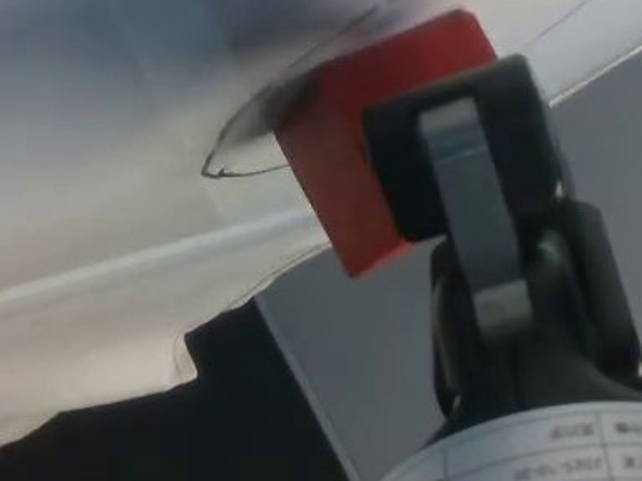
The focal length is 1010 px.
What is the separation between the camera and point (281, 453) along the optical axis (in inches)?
54.54

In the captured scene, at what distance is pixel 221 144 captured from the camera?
0.984ft

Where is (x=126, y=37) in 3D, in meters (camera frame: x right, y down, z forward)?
(-0.036, -0.038, 0.193)

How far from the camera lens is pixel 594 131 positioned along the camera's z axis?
1.322m

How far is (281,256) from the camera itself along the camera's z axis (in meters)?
0.690

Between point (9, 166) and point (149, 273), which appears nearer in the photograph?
point (9, 166)

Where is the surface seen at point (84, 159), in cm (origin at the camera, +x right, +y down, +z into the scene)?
(-5.8, -2.0, 25.5)

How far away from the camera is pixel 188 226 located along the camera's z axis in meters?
0.408

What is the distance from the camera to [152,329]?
0.736 m

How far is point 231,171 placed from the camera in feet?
1.115

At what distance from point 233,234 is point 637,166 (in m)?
0.944

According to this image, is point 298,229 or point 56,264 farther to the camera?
point 298,229

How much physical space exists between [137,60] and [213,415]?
118.3cm

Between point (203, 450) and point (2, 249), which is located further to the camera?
point (203, 450)

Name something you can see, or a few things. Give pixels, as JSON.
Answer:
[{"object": "cube", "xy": [360, 142]}]

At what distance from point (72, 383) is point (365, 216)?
0.464m

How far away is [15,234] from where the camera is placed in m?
0.293

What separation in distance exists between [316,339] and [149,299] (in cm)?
91.7
